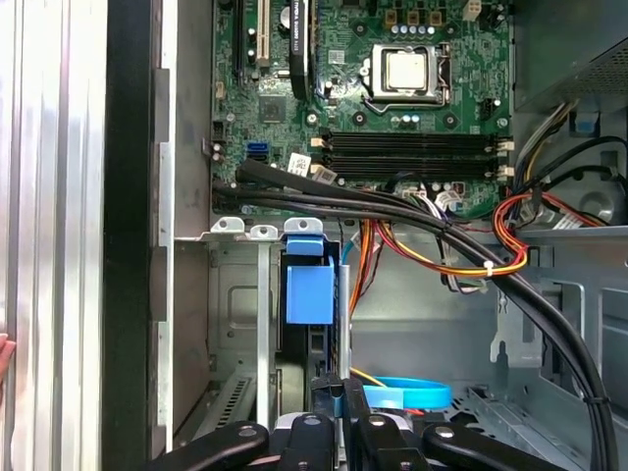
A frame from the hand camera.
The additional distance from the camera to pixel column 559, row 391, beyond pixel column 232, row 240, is 71 millimeters.
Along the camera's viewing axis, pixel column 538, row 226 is 317 millimeters out.
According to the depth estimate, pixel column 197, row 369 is 284 millimeters from the camera.
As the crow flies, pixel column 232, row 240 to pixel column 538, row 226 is 259 millimeters.
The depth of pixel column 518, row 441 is 244 millimeters.
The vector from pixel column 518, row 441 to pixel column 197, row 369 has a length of 222 millimeters.
